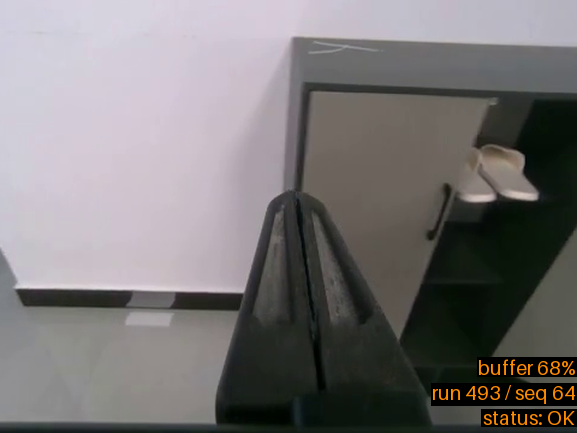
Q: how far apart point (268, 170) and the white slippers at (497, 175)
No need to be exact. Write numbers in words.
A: Thirty centimetres
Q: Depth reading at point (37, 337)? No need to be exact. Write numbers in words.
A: Sixty-six centimetres
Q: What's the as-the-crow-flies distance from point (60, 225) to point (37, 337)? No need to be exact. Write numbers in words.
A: Twenty-two centimetres
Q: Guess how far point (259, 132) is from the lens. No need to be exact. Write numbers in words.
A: Fifty-four centimetres
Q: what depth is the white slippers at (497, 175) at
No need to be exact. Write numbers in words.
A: Forty-nine centimetres
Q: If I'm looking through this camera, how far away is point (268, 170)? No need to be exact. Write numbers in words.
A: Fifty-eight centimetres
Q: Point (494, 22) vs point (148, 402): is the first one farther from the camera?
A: No
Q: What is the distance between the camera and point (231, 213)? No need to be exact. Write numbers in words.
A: Sixty-two centimetres
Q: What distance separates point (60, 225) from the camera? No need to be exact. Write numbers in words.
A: Sixty centimetres
